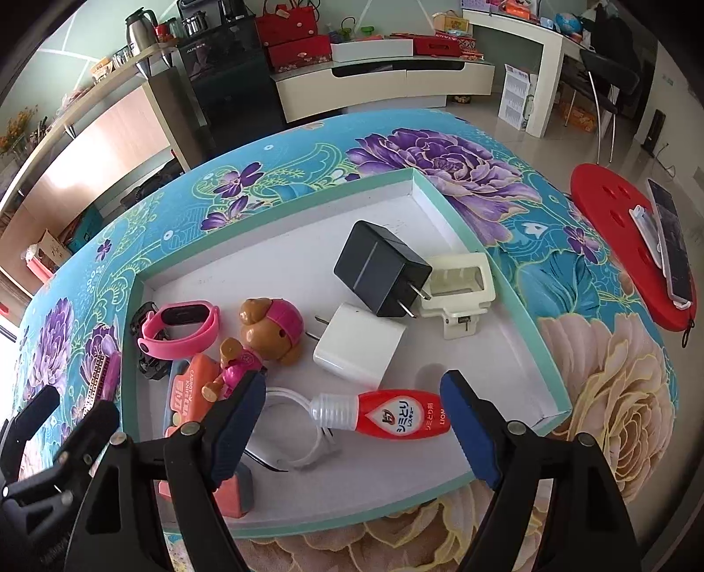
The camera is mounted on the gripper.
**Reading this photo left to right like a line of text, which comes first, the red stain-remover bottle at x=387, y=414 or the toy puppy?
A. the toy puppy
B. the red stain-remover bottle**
A.

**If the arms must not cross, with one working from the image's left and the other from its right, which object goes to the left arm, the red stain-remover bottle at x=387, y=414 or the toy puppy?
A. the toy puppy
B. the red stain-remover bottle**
A.

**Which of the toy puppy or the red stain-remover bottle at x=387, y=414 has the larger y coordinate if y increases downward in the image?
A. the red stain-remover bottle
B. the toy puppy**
A.

